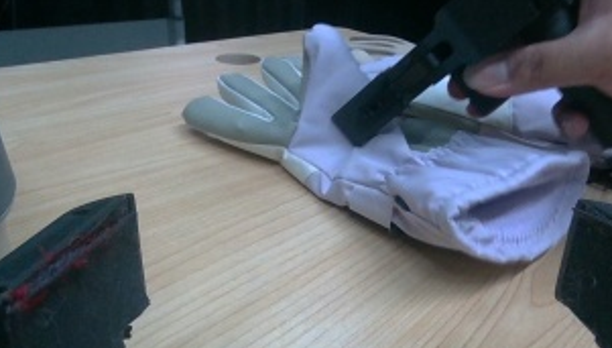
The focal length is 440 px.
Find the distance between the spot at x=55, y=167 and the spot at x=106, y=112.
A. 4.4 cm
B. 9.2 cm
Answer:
B
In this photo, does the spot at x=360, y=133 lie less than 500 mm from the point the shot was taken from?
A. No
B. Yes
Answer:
B
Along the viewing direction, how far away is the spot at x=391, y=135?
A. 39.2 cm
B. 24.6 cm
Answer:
B
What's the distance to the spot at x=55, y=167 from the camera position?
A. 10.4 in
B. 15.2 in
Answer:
A
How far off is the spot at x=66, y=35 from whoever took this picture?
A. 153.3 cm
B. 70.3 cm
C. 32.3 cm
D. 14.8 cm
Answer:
A
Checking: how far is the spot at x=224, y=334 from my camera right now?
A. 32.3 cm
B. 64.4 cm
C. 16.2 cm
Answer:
C
